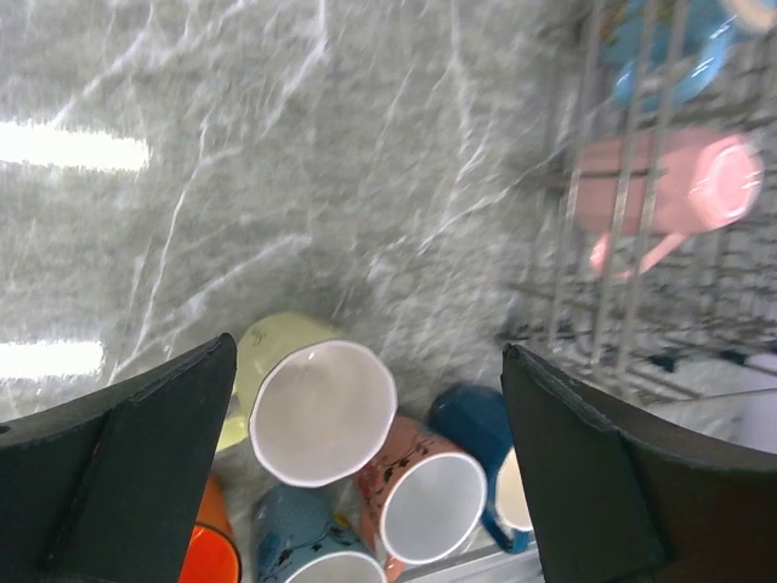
(1) Which direction word would mislead someone about where the dark blue cup at (468, 413) is relative to the orange cup at (211, 561), right or left? Answer in JSON.
Solution: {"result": "left"}
(2) Loading items starting from the right side of the image, is the dark blue cup at (468, 413) loaded after or before the mug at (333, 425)? Answer in JSON.
Solution: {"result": "before"}
(3) Which half of the photo would a careless crop have to discard to lose the orange cup at (211, 561), left or right? Answer in JSON.
Solution: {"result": "left"}
(4) In OpenGL-style texture coordinates with v = 0 at the bottom of the image, which has the greater v, the mug or the orange cup at (211, 561)? Answer in JSON.
Solution: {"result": "the mug"}
(5) If the gripper were lined up over the mug but meant to reach the light blue cup at (719, 23), which way should it shift in the image, left or right? Answer in JSON.
Solution: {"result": "right"}
(6) In a left-to-right scan of the image, is the light blue cup at (719, 23) met before or after the midpoint? Answer in JSON.
Solution: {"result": "after"}
